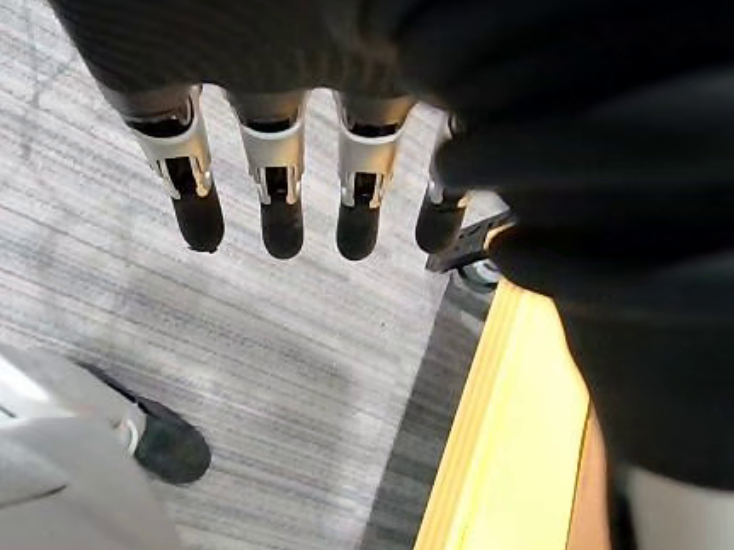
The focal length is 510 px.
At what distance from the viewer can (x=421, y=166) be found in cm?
77.7

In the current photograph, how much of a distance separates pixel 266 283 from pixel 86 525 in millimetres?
505

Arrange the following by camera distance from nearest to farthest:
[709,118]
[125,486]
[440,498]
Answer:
[709,118], [125,486], [440,498]

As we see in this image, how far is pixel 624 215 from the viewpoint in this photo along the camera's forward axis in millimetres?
55

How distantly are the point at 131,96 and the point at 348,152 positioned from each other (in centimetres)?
6.4

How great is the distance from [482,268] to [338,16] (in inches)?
25.55

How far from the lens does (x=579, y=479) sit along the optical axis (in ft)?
1.791

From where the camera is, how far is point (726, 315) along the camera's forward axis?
0.169 feet

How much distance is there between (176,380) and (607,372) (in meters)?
0.555

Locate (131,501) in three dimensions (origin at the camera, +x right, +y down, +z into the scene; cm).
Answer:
(-8.7, 8.4, 17.6)

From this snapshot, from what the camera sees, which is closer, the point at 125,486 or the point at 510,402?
the point at 125,486

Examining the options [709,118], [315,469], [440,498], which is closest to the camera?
[709,118]

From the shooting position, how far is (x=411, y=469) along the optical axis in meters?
0.682

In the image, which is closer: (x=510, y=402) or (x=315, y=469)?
(x=510, y=402)

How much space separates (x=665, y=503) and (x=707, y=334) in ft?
0.075

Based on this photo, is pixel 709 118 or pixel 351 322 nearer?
pixel 709 118

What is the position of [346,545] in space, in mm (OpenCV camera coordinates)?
(-24, 342, 618)

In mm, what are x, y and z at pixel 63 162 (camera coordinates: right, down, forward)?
(-321, -119, 538)

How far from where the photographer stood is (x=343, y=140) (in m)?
0.148

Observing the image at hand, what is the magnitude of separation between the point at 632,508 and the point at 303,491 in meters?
0.595

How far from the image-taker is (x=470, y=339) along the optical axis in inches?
30.15

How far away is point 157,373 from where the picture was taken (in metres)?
0.544

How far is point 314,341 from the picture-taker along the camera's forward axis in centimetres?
64.4
